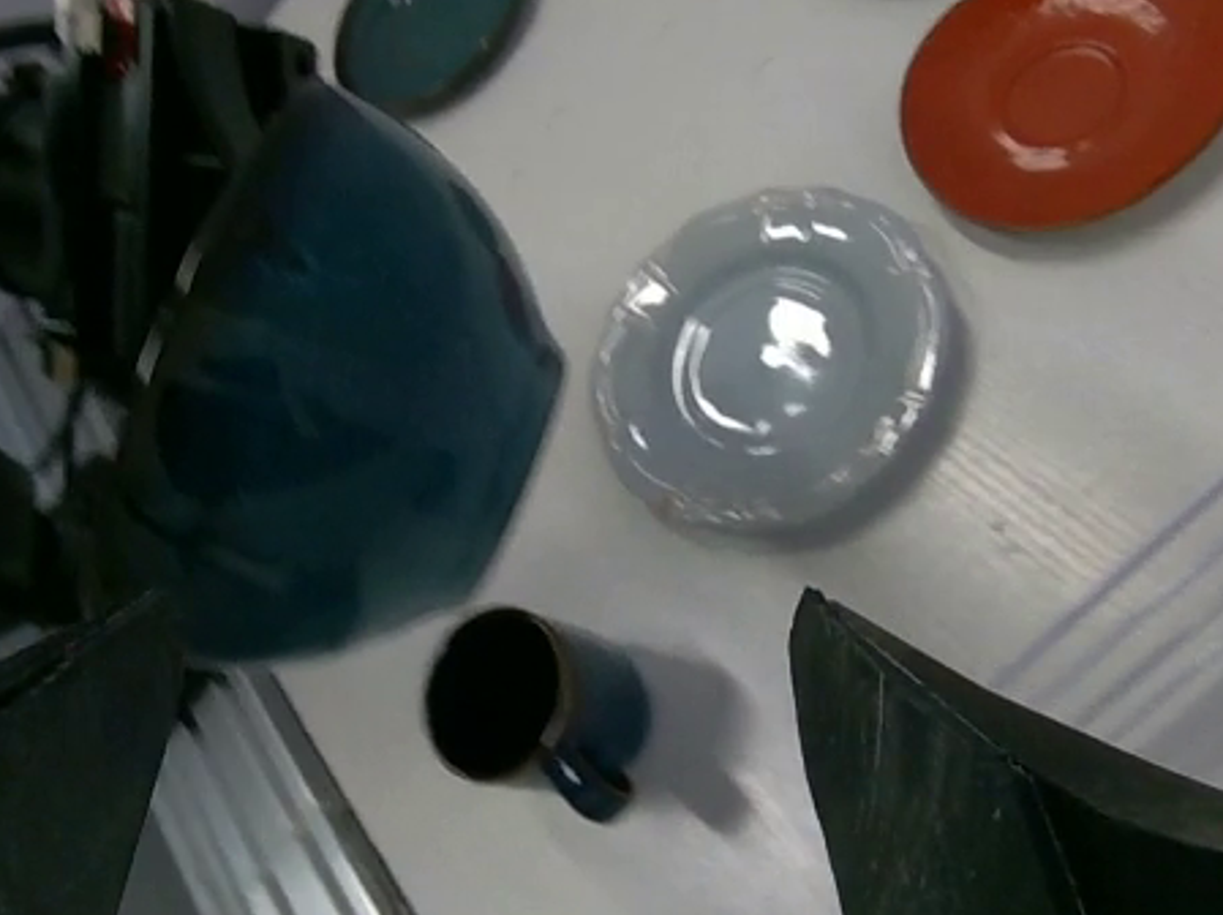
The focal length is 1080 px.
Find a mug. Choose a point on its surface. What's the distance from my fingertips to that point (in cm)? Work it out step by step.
Where the fingertips would meet: pixel (482, 620), depth ≈ 14.9 cm
Mug: pixel (527, 690), depth ≈ 42.7 cm
Ahead = object depth - fingertip depth = 42.7 - 14.9 = 27.8 cm
Right of the fingertips ≈ 0.8 cm
Down from the fingertips ≈ 6.2 cm
Straight-line distance = √(ahead² + right² + down²) = √(27.8² + 0.8² + 6.2²) = 28.5 cm
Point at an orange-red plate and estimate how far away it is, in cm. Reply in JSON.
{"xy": [1077, 83], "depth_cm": 40.0}
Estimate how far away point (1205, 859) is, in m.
0.062
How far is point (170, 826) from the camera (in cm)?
56.3
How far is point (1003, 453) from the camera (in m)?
0.387
